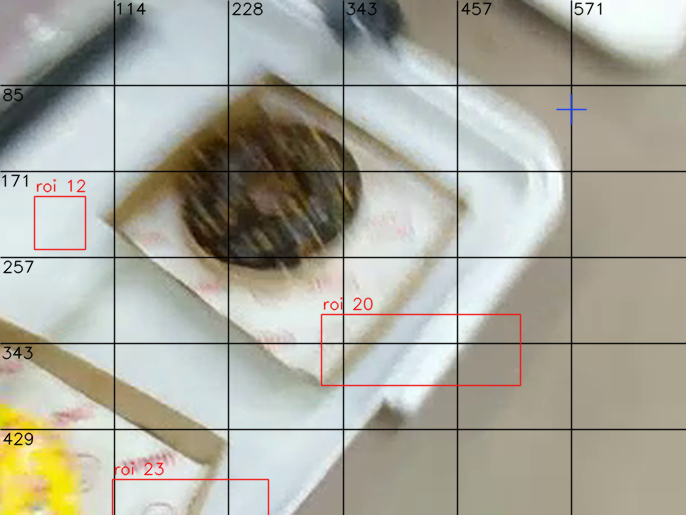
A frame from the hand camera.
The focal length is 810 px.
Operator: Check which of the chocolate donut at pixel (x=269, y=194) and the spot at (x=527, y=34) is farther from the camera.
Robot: the spot at (x=527, y=34)
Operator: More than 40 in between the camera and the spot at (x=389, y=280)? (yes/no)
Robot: no
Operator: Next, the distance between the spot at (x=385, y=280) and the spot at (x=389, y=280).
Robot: approximately 0.1 in
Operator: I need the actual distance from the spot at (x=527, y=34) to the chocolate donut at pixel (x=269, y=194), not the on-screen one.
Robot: approximately 9.1 in
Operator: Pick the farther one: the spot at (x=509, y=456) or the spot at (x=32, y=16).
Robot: the spot at (x=509, y=456)
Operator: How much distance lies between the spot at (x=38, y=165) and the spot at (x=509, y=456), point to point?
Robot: approximately 11.7 in
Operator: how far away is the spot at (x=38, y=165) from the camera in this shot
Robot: approximately 16.8 in
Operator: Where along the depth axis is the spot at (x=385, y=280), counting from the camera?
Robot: approximately 16.2 in
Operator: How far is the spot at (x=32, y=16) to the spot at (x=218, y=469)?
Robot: approximately 8.2 in
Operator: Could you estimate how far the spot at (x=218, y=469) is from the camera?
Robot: approximately 13.6 in
